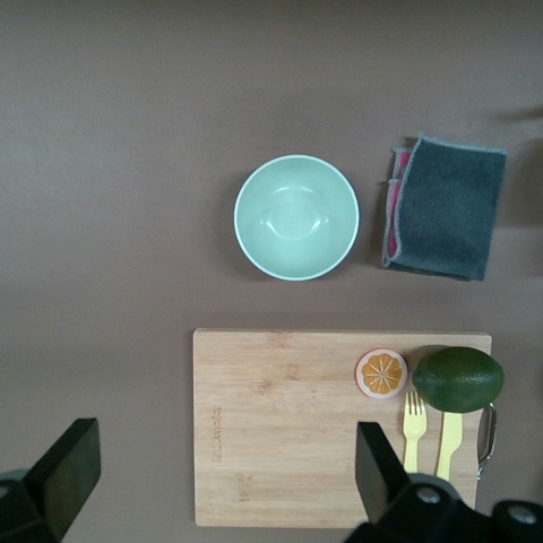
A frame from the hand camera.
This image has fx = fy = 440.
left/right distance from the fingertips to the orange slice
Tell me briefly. For the orange slice: 14.8 centimetres to the right.
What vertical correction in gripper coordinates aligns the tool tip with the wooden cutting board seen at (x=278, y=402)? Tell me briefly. You'd move 12.1 centimetres down.
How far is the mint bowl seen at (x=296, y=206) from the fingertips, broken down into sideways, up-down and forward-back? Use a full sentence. You'd move 5.1 centimetres to the right, 9.5 centimetres up and 30.4 centimetres forward.
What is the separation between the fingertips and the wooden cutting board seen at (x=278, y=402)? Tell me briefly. Roughly 33.8 centimetres.
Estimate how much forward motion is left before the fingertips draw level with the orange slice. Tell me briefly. 30.7 centimetres ahead.
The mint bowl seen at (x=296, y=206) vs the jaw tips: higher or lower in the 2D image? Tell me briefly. The mint bowl seen at (x=296, y=206) is higher in the 2D image.
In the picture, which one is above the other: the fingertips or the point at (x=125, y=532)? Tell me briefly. In the picture, the fingertips are above the point at (x=125, y=532).
